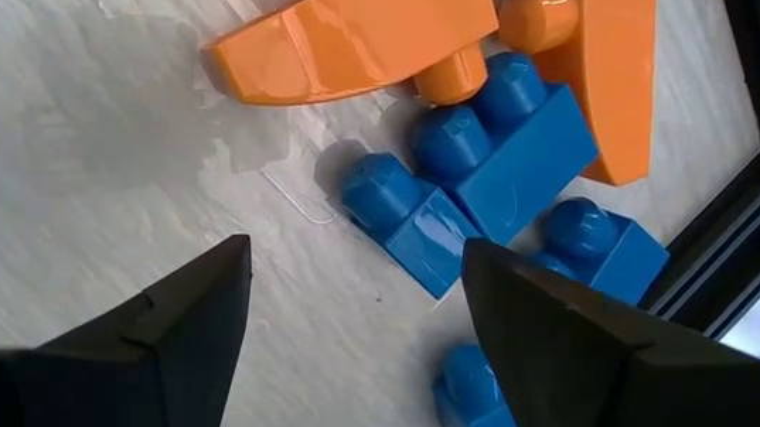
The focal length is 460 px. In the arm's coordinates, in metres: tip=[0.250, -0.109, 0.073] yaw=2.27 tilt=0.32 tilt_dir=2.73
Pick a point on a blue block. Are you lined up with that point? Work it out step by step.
Blue block: pixel (402, 211)
Where the gripper would land: (287, 188)
Gap right in the picture ≈ 0.039 m
Gap up in the picture ≈ -0.007 m
Picture right, in the arm's axes = (cos(yaw), sin(yaw)) = (cos(2.27), sin(2.27)) = (-0.644, 0.765)
Picture up, in the arm's axes = (-sin(yaw), cos(yaw)) = (-0.765, -0.644)
Move = gap right × picture right + gap up × picture up = 0.039 × (-0.644, 0.765) + (-0.007) × (-0.765, -0.644) = (-0.020, 0.034) m
Goal = tip + move = (0.250, -0.109) + (-0.020, 0.034) = (0.230, -0.075) m
Distance to move = √((-0.020)² + 0.034²) = 0.039 m
Lined up (within 0.02 m)? 0.039 ≥ 0.02, so no
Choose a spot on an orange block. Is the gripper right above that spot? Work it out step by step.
Orange block: pixel (399, 14)
Where the gripper would land: (287, 188)
Gap right in the picture ≈ 0.031 m
Gap up in the picture ≈ 0.063 m
Picture right, in the arm's axes = (cos(yaw), sin(yaw)) = (cos(2.27), sin(2.27)) = (-0.644, 0.765)
Picture up, in the arm's axes = (-sin(yaw), cos(yaw)) = (-0.765, -0.644)
Move = gap right × picture right + gap up × picture up = 0.031 × (-0.644, 0.765) + 0.063 × (-0.765, -0.644) = (-0.068, -0.017) m
Goal = tip + move = (0.250, -0.109) + (-0.068, -0.017) = (0.182, -0.126) m
Distance to move = √((-0.068)² + (-0.017)²) = 0.070 m
Lined up (within 0.02 m)? 0.070 ≥ 0.02, so no
